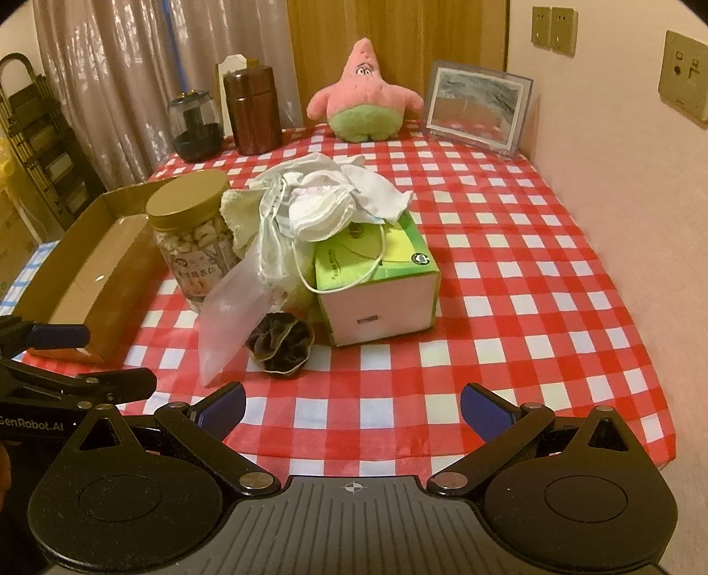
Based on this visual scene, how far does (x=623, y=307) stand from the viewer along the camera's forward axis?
1.020 feet

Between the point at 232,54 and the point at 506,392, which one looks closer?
the point at 506,392

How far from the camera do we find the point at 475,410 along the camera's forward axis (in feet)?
0.405

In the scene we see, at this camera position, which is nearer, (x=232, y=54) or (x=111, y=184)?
(x=232, y=54)

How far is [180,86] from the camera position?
1.374m

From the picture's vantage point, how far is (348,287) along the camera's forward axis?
0.831ft

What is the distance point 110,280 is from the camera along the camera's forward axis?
0.322 m

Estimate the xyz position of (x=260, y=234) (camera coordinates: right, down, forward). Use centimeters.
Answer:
(-7.7, -4.4, 26.5)

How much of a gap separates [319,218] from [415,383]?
161 millimetres

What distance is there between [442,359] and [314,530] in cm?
26.5

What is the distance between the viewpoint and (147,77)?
1.288 m

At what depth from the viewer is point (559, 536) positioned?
37 mm

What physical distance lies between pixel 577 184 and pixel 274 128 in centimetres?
61.5

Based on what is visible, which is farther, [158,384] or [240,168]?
[240,168]

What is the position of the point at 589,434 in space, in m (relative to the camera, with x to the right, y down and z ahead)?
(0.064, 0.039, 0.066)

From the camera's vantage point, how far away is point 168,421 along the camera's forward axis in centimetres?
7.9

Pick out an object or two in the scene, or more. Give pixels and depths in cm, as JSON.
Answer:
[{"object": "scrunchie", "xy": [280, 348], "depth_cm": 28.9}]

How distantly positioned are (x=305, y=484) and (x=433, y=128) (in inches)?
28.73
